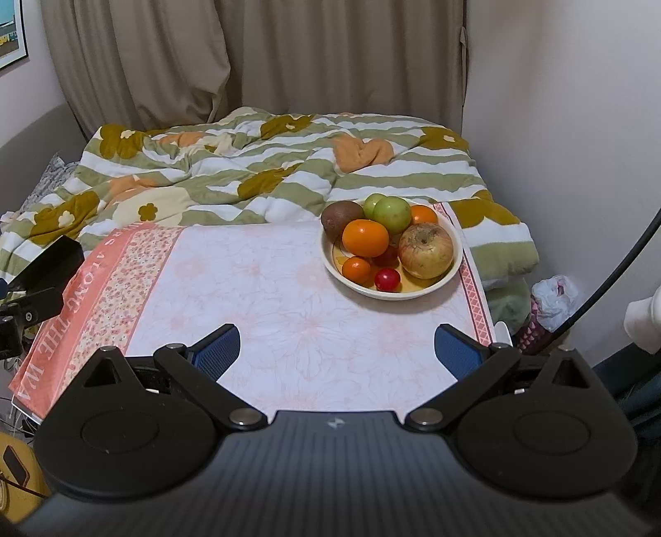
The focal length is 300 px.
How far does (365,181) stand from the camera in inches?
36.59

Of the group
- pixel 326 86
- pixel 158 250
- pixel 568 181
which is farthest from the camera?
pixel 326 86

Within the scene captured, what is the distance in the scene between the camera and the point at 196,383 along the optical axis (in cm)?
6.9

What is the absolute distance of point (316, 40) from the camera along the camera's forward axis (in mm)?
1178

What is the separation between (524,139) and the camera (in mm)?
829

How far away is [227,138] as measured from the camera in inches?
44.71

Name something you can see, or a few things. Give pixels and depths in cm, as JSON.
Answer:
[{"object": "large orange", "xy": [364, 238], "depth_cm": 37.4}, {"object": "green apple", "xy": [391, 214], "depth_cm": 39.1}, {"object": "kiwi", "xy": [341, 219], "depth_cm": 41.0}, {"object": "cream bowl", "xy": [448, 264], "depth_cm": 36.7}, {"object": "russet apple", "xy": [426, 250], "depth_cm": 36.0}, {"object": "red cherry tomato", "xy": [387, 280], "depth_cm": 37.2}]

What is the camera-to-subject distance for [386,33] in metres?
1.136

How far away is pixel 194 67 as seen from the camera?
3.676 ft

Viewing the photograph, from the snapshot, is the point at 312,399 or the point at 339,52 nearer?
the point at 312,399

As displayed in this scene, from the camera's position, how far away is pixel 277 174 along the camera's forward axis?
0.928 meters

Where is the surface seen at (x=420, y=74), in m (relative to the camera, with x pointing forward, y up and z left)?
(1.298, 0.887, -0.425)

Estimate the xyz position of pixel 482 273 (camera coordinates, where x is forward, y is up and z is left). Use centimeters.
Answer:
(58.5, -4.0, -30.6)

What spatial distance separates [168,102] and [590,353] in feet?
6.313

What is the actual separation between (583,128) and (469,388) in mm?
839

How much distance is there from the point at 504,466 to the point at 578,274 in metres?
0.859

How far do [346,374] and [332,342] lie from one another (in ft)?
0.147

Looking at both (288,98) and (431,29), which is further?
(288,98)
